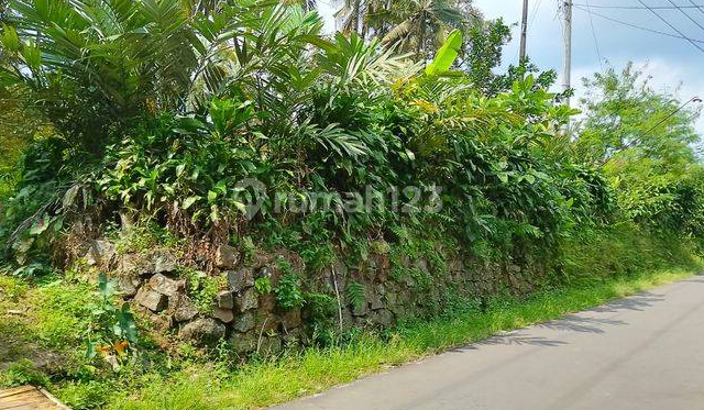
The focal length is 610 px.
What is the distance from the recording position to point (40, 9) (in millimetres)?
5730

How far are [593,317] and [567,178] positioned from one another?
472cm

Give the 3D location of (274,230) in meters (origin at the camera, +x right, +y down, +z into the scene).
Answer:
(-0.78, 0.26, 6.17)

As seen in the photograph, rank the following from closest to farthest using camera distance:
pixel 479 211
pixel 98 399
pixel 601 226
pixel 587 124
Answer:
pixel 98 399
pixel 479 211
pixel 601 226
pixel 587 124

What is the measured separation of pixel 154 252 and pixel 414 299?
346 cm

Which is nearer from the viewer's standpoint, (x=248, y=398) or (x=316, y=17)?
(x=248, y=398)

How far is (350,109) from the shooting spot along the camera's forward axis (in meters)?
7.00

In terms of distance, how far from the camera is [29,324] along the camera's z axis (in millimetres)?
4988

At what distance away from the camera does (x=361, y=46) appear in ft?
24.1

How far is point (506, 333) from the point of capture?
306 inches

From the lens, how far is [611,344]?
23.8 feet

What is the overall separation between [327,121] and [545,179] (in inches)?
214

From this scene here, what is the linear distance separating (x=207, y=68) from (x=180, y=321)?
9.65 feet

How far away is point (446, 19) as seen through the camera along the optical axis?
24.4 meters

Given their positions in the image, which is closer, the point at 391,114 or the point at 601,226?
the point at 391,114

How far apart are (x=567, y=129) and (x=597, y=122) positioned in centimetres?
861

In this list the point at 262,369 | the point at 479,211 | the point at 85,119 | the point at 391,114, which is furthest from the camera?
the point at 479,211

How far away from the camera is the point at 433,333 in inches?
274

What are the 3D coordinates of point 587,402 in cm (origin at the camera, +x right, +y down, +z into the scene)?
(189, 159, 498)

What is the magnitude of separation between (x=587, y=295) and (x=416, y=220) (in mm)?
4832

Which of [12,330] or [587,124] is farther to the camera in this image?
[587,124]

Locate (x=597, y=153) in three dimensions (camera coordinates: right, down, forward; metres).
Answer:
(6.99, -1.47, 17.58)

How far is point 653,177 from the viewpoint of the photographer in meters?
19.4
